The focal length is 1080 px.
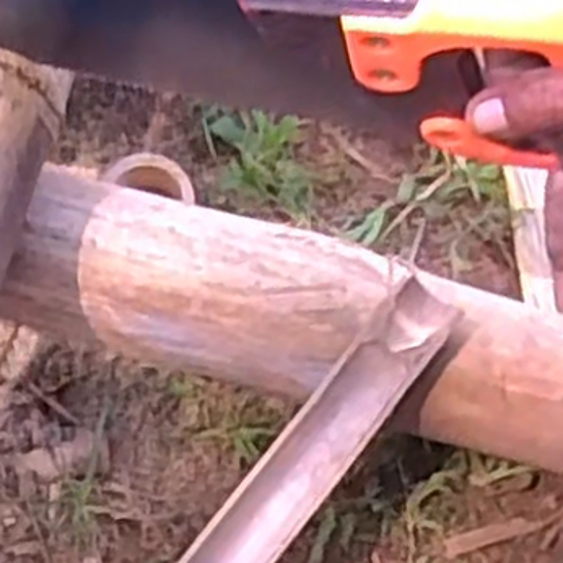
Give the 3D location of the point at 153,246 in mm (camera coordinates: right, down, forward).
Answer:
(-67, -18, 564)

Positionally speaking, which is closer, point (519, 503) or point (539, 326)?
point (539, 326)

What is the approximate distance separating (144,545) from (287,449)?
0.14 metres

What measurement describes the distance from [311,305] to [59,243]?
137mm

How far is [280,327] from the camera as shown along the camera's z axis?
574mm

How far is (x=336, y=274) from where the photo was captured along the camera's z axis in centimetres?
58.3

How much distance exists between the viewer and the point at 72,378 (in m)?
0.67

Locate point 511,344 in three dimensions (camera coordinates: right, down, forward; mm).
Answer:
(122, 34, 602)

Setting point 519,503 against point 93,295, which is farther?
point 519,503

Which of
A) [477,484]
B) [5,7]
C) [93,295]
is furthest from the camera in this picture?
[477,484]

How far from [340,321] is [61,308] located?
0.15 meters

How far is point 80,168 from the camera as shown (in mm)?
725

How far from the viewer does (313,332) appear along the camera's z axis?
57.7 cm

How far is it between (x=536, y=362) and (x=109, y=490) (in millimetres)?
258

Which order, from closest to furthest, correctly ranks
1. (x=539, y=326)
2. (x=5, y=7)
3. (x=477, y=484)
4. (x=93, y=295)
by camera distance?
(x=5, y=7)
(x=93, y=295)
(x=539, y=326)
(x=477, y=484)

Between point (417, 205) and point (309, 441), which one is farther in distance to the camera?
point (417, 205)

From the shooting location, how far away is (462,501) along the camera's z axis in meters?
0.69

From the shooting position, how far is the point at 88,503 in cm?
64.2

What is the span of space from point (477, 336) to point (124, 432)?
0.23m

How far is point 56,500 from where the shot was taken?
0.64m

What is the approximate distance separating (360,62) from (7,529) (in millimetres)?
365

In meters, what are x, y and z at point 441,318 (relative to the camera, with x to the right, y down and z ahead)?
(0.081, 0.019, 0.571)

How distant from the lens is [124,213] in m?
0.57
